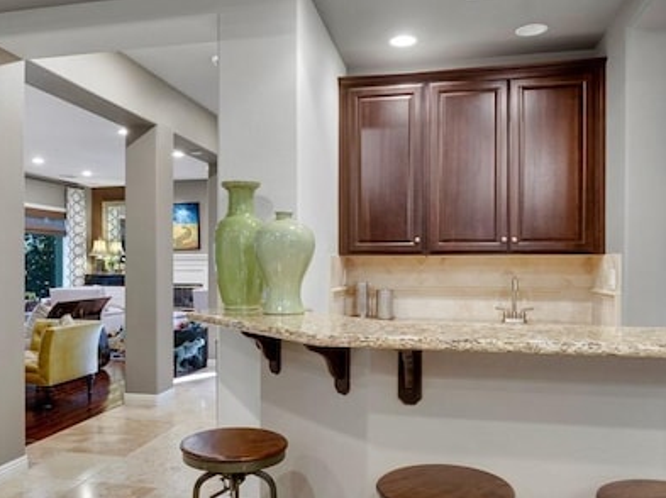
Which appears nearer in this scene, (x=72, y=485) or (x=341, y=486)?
(x=341, y=486)

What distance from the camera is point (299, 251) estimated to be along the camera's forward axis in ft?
7.79

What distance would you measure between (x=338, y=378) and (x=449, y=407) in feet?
1.25

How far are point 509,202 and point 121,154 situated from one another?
608cm

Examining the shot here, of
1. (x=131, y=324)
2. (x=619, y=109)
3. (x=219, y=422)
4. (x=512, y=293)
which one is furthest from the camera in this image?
(x=131, y=324)

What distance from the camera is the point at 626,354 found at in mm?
1650

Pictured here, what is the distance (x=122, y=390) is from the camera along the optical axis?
20.3 ft

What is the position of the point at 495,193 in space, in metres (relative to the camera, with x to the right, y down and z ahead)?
(1.02, -0.34, 4.14)

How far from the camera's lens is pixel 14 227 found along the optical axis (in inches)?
141

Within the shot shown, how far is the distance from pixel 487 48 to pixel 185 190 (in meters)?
7.52

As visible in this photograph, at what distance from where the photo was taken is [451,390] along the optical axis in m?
2.10

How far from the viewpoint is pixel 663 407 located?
6.52 ft

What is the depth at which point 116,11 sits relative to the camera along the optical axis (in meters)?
3.27

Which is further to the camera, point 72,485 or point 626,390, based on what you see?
point 72,485

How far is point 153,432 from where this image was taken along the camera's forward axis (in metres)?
4.58

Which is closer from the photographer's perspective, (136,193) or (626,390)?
(626,390)

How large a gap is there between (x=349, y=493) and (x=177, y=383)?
461 centimetres

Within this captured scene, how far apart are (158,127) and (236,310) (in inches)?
134

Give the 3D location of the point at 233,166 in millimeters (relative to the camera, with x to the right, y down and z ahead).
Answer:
(-505, -410, 3112)

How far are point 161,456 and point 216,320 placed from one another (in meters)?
2.09

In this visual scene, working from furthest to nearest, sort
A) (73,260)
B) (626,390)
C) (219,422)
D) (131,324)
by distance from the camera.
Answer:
(73,260) > (131,324) > (219,422) > (626,390)

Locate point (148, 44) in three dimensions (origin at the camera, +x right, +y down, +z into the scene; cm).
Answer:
(-102, -113, 342)

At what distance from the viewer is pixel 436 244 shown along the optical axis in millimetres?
4173
